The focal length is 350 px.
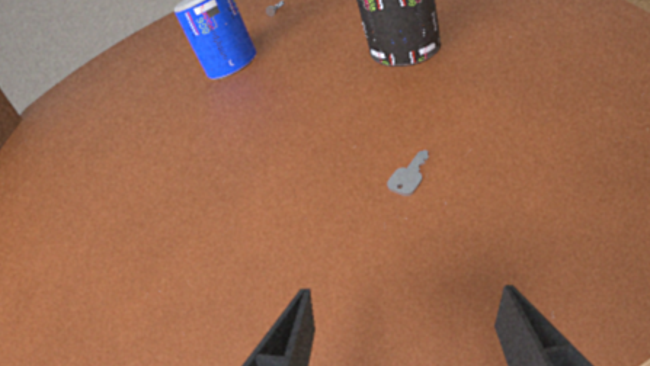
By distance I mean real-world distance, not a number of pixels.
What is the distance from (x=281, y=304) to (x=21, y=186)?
0.625 m

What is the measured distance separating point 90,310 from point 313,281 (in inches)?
7.75

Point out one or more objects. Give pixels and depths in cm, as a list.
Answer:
- key (407, 176): 22.1 cm
- can (396, 2): 26.8 cm

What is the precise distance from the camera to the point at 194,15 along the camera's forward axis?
1.186 feet

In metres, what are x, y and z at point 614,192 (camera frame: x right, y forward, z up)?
(0.175, 0.163, -0.006)

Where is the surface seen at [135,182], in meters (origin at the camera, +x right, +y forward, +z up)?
(-0.197, 0.332, 0.001)

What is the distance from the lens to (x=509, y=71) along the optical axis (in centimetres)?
26.9

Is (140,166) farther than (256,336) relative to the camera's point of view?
Yes

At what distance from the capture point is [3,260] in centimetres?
34.5

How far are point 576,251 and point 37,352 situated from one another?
42.0 centimetres

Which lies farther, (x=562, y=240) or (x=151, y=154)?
(x=151, y=154)

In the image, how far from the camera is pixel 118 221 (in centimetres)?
29.8

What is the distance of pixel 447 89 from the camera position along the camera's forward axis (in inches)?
10.88

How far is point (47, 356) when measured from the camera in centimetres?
21.4

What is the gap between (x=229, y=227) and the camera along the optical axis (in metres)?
0.245

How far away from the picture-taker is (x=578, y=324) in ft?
0.417

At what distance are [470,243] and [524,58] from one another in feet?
0.683
